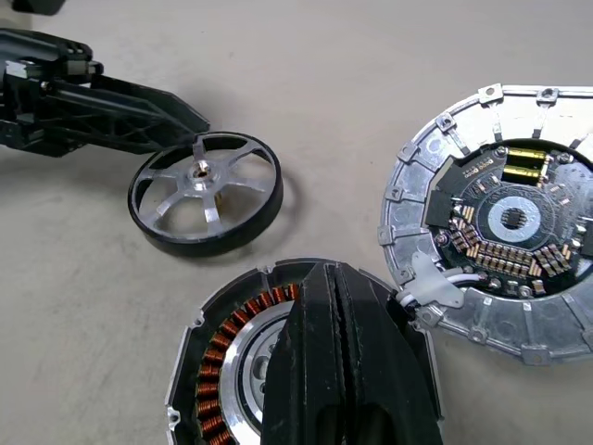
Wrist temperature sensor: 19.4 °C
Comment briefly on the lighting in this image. Fairly even and bright
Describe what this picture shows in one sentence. Parts of a disassembled motor, including a ring of copper coils, a spoked wheel-like part and a metal casing with a circuit board, lie on a grey surface with black gripper parts in view.
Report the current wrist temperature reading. The wrist temperature reads 19.4 °C.
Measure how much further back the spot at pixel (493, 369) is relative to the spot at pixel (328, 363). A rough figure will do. by 0.06 metres
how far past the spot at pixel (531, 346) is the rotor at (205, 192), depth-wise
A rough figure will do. About 0.08 metres further away.
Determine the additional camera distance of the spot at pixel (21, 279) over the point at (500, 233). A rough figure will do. It's 0.06 metres deeper.
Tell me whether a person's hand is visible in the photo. No, none is visible.
